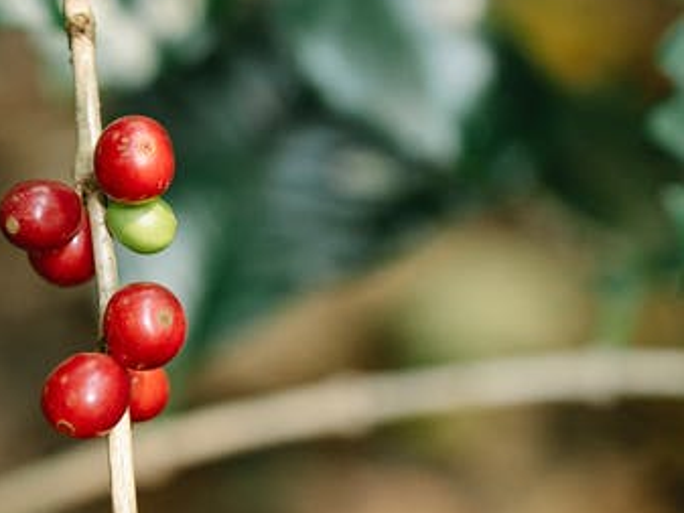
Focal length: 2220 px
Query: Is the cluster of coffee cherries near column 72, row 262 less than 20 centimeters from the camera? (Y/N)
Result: N
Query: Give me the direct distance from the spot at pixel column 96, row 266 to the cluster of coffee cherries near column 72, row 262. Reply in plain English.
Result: I'd say 1.0 centimeters.
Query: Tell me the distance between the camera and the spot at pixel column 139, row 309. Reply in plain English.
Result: Around 36.2 centimeters.
